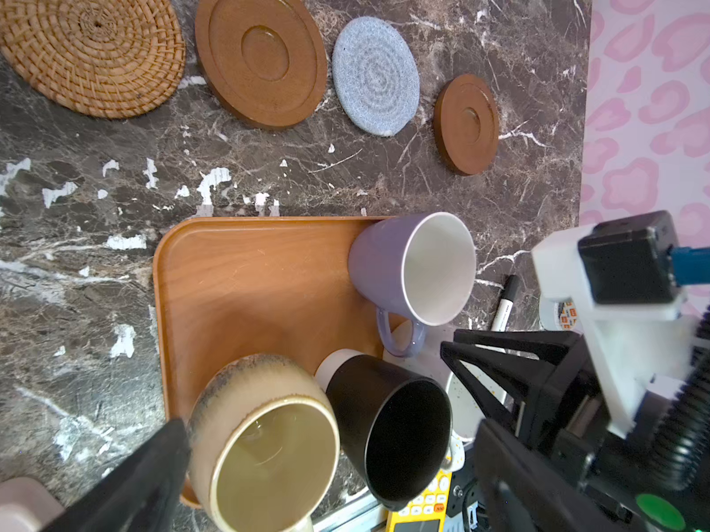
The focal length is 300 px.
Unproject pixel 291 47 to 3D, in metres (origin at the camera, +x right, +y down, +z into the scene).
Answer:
(-0.055, -0.175, 0.251)

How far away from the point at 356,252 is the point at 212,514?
0.685 feet

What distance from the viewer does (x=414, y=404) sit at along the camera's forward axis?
0.264 m

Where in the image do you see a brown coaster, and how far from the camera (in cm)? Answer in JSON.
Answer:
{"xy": [260, 60], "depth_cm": 23.9}

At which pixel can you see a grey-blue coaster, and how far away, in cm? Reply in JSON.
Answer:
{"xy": [376, 76], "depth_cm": 30.3}

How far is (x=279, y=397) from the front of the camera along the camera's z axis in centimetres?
18.1

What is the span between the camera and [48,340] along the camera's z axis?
180 millimetres

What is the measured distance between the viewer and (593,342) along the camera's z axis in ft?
0.499

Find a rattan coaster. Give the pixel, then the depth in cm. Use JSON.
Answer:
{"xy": [88, 50], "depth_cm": 17.8}

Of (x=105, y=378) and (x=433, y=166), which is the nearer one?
(x=105, y=378)

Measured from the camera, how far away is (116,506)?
5.9 centimetres

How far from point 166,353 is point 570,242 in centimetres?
26.1

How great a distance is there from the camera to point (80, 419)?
193 mm

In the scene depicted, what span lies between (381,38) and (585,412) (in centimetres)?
32.9

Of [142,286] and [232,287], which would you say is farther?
[232,287]

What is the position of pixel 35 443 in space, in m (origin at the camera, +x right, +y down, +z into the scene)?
(-0.214, 0.112, 0.180)

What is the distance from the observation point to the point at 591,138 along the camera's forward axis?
62.2 cm

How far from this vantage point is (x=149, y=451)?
0.073 metres

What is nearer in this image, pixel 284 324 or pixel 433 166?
pixel 284 324

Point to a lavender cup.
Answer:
[416,271]

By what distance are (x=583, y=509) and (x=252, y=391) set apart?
164mm
